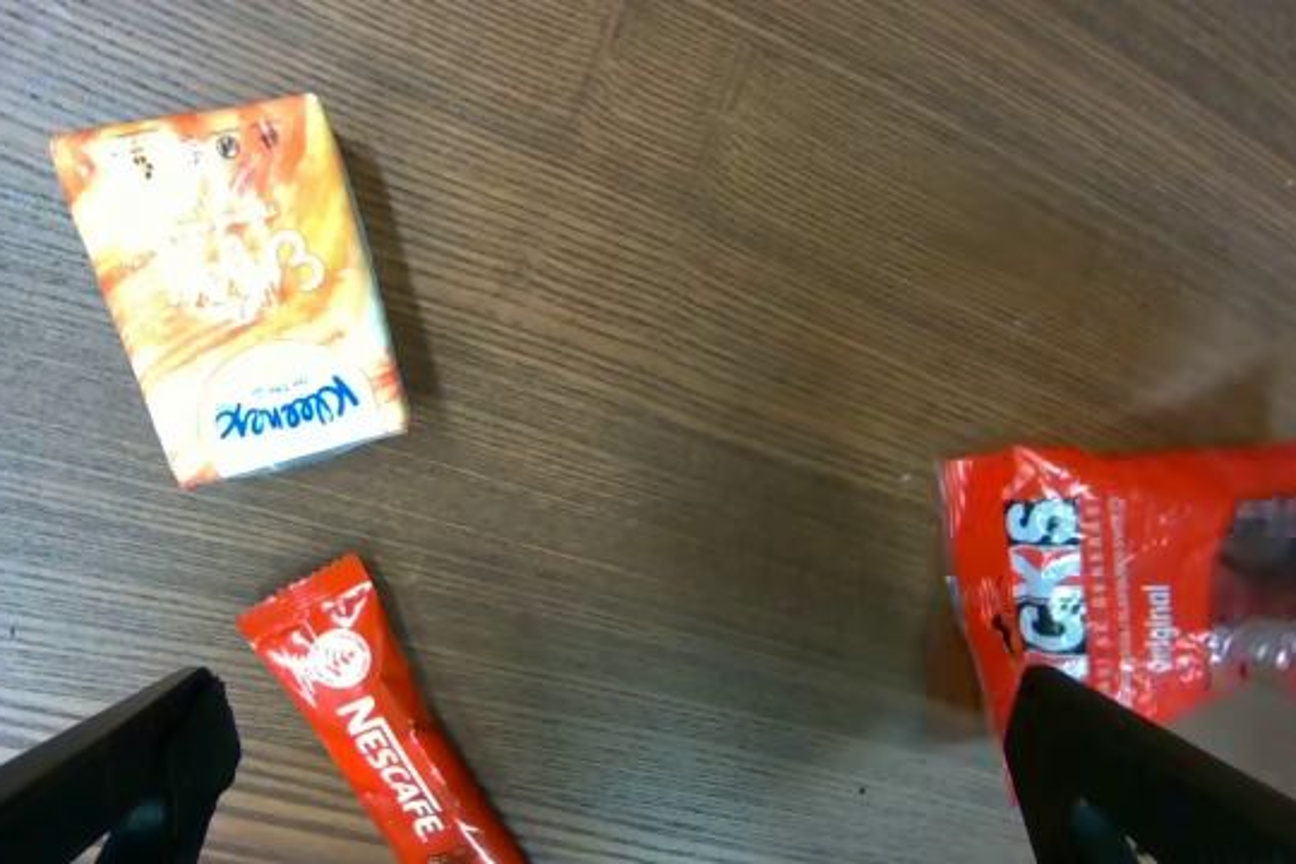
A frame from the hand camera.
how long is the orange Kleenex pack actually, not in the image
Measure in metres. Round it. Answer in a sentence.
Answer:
The estimated length of the orange Kleenex pack is 0.07m.
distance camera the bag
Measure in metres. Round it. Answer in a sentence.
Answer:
Judging by eye, the bag is 0.22m from the camera.
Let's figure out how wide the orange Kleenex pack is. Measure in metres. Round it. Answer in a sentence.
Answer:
In reality, the orange Kleenex pack is 0.05m wide.
